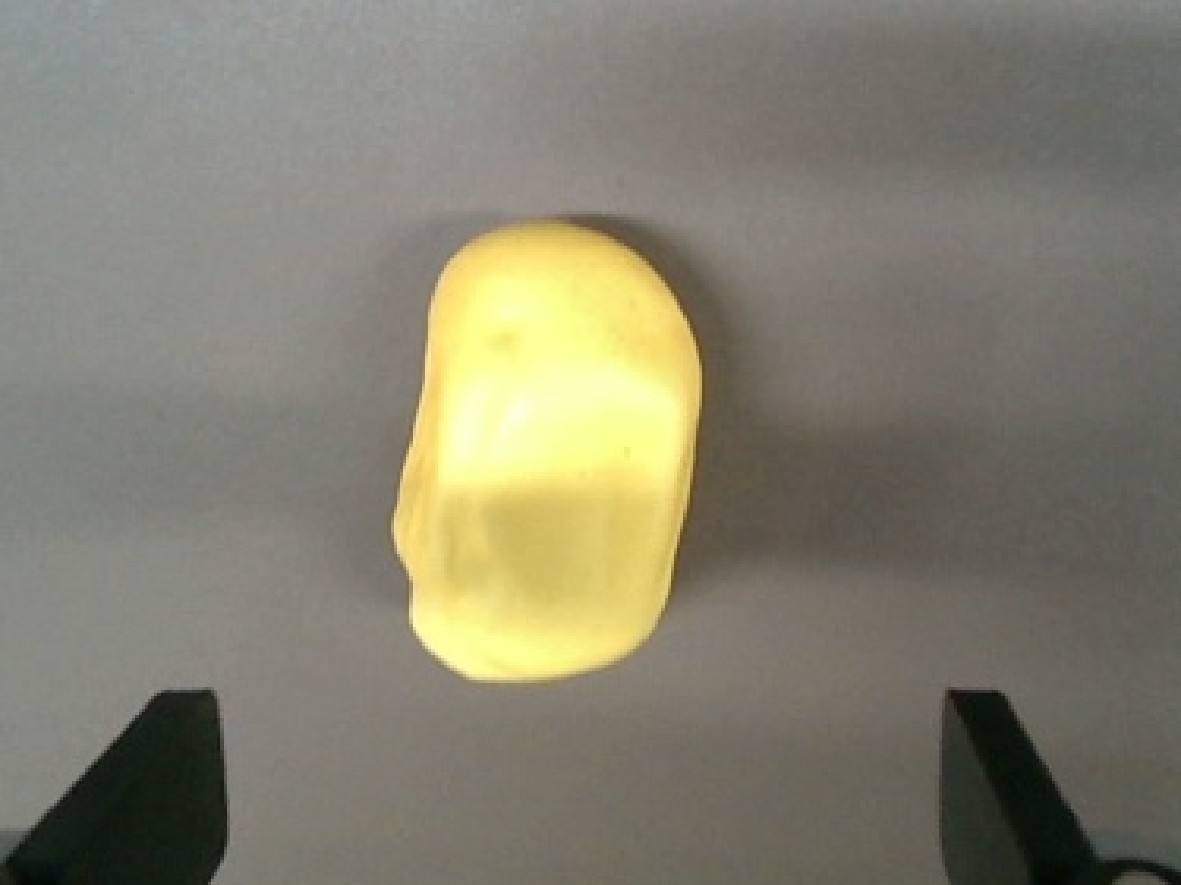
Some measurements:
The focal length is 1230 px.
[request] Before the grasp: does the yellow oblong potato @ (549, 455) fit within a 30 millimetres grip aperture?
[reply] Nope
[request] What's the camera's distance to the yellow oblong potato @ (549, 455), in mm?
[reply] 215 millimetres
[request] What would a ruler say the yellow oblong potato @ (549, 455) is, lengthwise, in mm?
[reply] 85 millimetres
